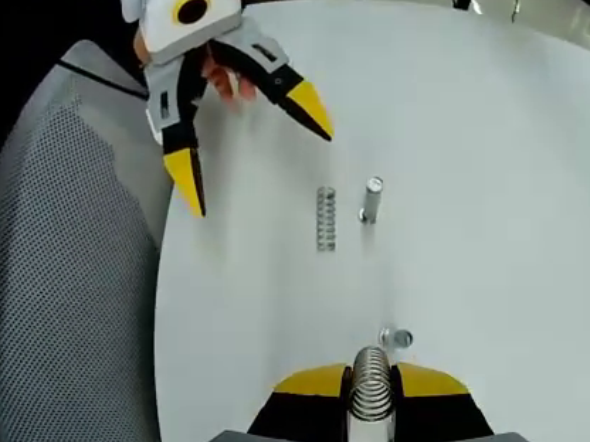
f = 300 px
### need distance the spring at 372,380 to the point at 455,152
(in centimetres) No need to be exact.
Around 25 centimetres, point to point.

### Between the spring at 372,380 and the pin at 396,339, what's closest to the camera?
The nearer one is the spring.

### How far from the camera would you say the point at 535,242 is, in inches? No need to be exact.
Depth: 8 inches.

